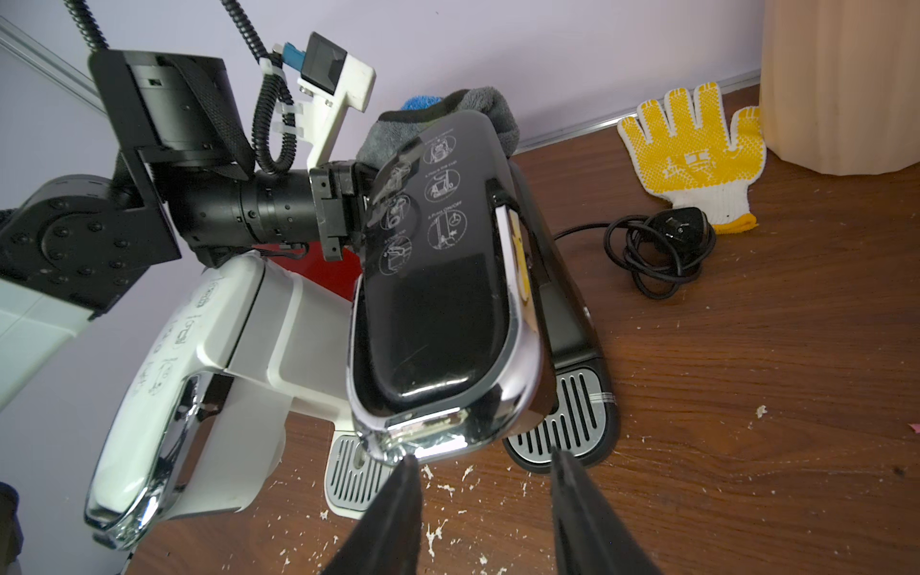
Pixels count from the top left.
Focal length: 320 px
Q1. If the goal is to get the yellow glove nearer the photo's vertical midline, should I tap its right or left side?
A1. right

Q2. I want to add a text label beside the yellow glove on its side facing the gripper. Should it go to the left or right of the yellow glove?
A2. left

